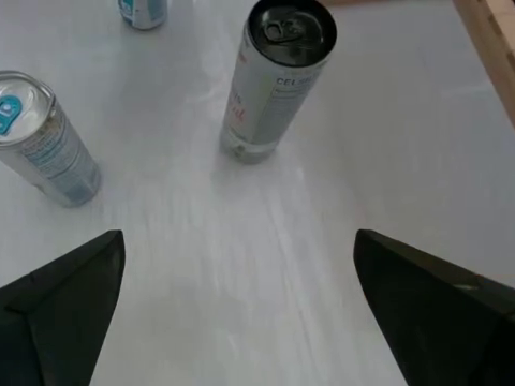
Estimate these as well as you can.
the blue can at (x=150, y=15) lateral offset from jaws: Left 2.8 inches
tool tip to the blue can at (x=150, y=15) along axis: 11.9 inches
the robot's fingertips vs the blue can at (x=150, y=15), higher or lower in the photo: Lower
